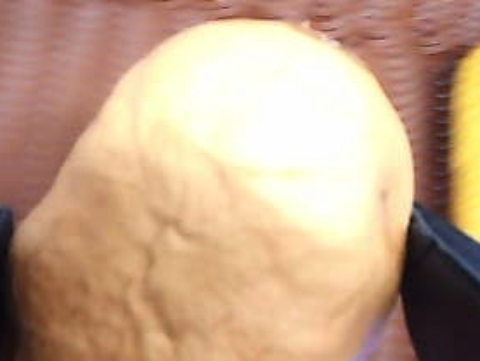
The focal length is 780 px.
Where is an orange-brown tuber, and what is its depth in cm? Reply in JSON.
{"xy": [217, 242], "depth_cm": 10.9}
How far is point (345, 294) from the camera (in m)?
0.111
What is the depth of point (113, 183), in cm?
11.5
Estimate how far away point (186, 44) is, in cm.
12.6
